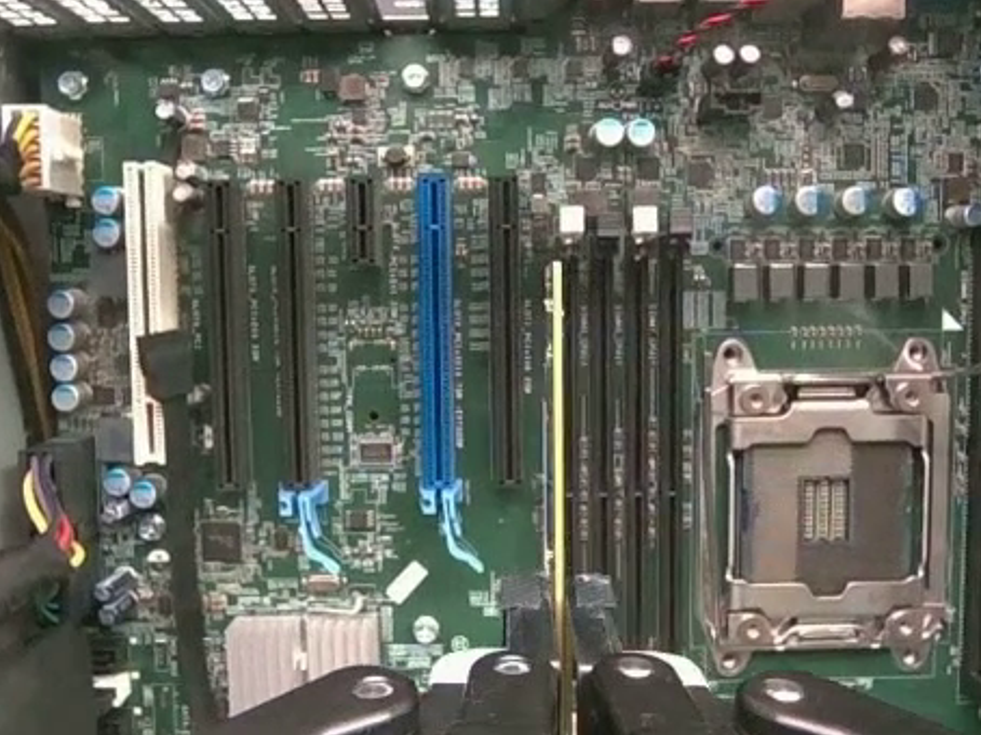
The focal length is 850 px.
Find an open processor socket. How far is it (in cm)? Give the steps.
Pixel: (826, 500)
Endpoints: (824, 372), (824, 649)
Span in pixels = 649 - 372 = 277 px
True span ≈ 8.5 cm
Distance = focal length * true span / span in pixels = 850 * 8.5 / 277 = 26.1 cm
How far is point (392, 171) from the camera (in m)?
0.254
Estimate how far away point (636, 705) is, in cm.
9.9
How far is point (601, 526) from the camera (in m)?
0.258
